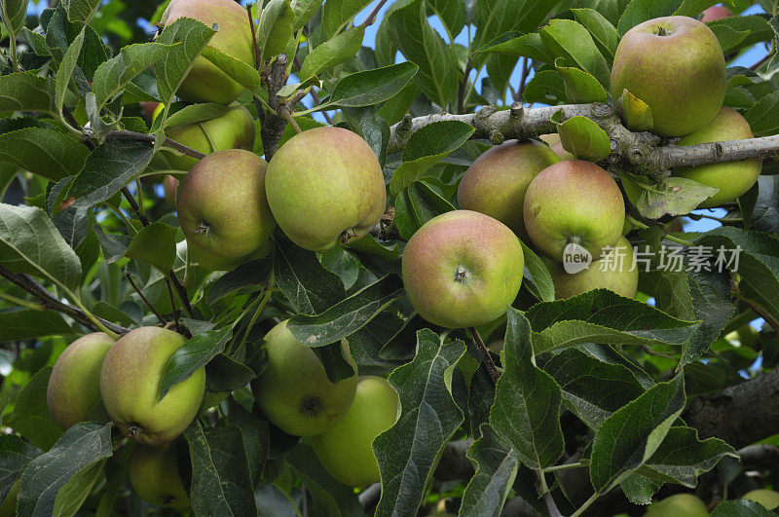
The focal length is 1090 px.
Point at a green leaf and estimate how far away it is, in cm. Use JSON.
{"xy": [634, 433], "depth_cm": 59.6}
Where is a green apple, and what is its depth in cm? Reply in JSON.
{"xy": [325, 188], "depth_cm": 66.5}
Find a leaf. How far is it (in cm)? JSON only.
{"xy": [527, 399], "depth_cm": 60.1}
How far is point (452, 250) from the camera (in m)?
0.656
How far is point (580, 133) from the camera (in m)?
0.704
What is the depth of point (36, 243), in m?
0.806
